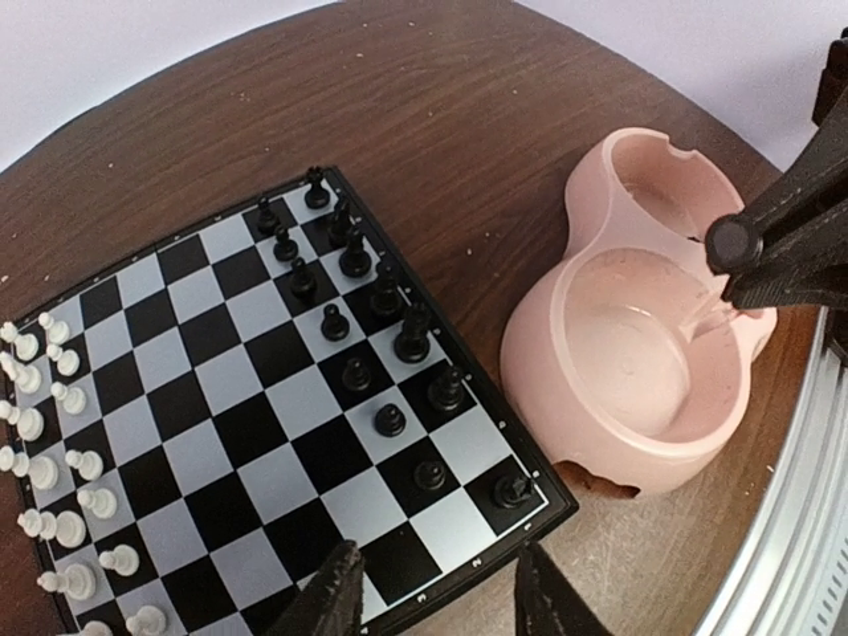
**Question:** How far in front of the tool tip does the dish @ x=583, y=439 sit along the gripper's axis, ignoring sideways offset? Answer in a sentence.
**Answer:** The axial distance from the jaws to the dish @ x=583, y=439 is 10.6 cm.

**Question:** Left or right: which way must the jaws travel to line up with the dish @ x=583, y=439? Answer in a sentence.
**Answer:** Relative to the end effector, the dish @ x=583, y=439 falls on the right.

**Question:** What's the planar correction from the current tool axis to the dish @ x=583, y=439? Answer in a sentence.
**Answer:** It's 7.1 cm to the right and 4.9 cm down in the gripper's frame.

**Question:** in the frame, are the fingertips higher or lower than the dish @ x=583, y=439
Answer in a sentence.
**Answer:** In the frame, the fingertips appear lower than the dish @ x=583, y=439.

